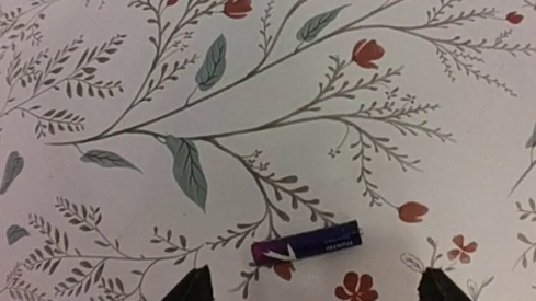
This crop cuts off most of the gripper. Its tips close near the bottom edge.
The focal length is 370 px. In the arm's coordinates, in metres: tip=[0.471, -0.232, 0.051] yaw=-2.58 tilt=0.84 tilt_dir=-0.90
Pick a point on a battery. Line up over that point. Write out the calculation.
Battery: pixel (329, 240)
Going straight down, the gripper lands at: (330, 274)
Error right in the picture ≈ 0.001 m
Error up in the picture ≈ 0.015 m
Picture right, in the arm's axes = (cos(yaw), sin(yaw)) = (cos(-2.58), sin(-2.58)) = (-0.846, -0.533)
Picture up, in the arm's axes = (-sin(yaw), cos(yaw)) = (0.533, -0.846)
Move = error right * picture right + error up * picture up = 0.001 * (-0.846, -0.533) + 0.015 * (0.533, -0.846) = (0.007, -0.013) m
New position = tip + move = (0.471, -0.232) + (0.007, -0.013) = (0.478, -0.245) m
Distance to move = sqrt(0.007^2 + (-0.013)^2) = 0.015 m
Lined up before moving (within 0.02 m)? 0.015 < 0.02, so yes
